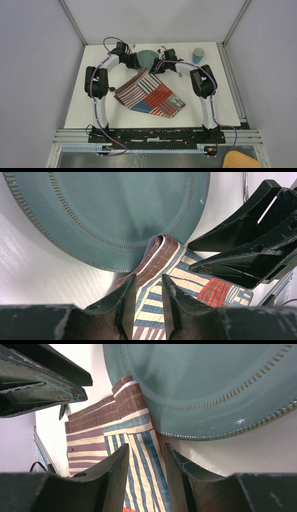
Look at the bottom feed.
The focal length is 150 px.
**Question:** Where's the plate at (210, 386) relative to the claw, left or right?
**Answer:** Right.

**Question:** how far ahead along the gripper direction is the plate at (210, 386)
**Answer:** 23mm.

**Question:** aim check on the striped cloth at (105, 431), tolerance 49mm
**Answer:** No.

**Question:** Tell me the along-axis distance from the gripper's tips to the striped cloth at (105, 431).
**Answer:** 75mm.

